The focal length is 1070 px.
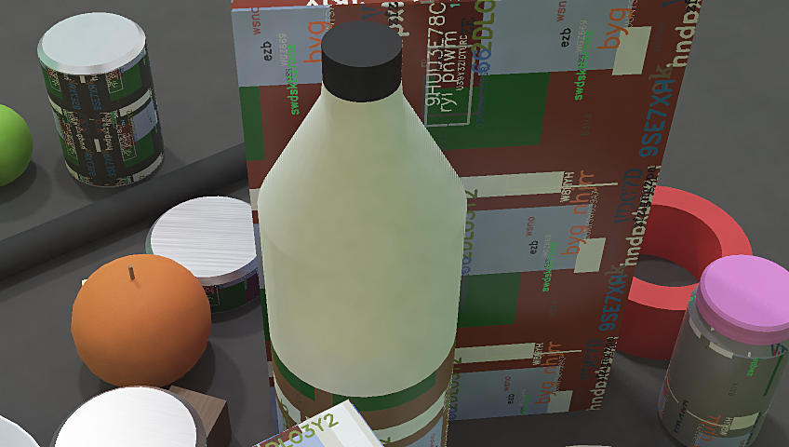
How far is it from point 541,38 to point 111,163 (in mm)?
416

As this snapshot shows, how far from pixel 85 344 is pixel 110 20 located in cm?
25.7

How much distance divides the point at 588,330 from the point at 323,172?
250 mm

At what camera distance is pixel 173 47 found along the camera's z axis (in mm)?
929

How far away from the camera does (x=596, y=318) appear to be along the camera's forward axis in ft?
1.957

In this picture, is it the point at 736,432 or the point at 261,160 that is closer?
the point at 261,160

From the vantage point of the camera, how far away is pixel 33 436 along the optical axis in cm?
63.7

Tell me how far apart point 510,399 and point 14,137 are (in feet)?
1.317

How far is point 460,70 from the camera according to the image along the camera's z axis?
1.538ft

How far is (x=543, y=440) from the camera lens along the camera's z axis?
641mm

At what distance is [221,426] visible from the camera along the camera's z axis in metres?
0.621

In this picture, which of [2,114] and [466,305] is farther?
[2,114]

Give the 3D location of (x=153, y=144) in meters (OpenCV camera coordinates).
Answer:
(-0.179, -0.058, 0.794)

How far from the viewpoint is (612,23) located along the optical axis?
0.460 m

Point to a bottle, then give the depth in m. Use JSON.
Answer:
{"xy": [364, 250], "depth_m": 0.414}

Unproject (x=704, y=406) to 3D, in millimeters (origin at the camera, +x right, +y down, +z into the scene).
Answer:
(175, 103, 604)

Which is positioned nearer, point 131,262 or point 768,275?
point 768,275

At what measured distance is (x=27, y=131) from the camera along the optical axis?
783mm
